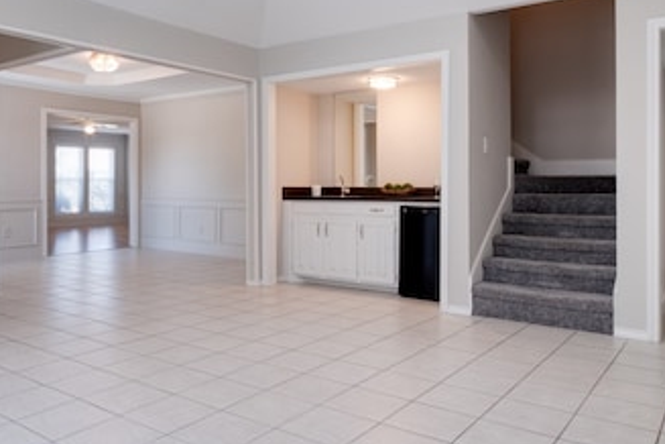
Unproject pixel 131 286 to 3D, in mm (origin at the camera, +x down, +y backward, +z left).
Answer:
(691, -6285, 2233)

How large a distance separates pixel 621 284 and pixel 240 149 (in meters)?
5.74

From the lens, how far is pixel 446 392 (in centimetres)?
324

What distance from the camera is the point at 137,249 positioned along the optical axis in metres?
9.75

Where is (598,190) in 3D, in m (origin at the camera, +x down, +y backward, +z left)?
(-0.34, -6.09, -2.66)

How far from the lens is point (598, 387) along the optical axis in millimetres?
3371

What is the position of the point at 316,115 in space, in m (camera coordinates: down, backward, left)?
(-1.38, -7.36, 0.23)

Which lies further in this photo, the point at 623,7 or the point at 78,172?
the point at 78,172

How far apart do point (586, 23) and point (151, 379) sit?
6.13 meters

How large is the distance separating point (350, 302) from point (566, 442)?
3088 mm

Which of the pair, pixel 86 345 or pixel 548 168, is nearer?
pixel 86 345

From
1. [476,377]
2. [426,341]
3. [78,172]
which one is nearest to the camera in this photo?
[476,377]

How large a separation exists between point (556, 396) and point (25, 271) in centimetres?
650

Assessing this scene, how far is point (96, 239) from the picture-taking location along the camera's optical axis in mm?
11030

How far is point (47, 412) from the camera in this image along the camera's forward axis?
9.21ft

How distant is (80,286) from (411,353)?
402 cm

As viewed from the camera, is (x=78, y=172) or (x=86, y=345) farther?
(x=78, y=172)

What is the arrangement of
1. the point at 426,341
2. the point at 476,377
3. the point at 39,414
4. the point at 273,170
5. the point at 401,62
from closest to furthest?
the point at 39,414, the point at 476,377, the point at 426,341, the point at 401,62, the point at 273,170

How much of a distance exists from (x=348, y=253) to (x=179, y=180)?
4389 millimetres

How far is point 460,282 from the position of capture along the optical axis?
5202 millimetres

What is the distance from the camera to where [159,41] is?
5.11 meters

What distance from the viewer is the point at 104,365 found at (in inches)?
139

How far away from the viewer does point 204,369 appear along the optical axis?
138 inches
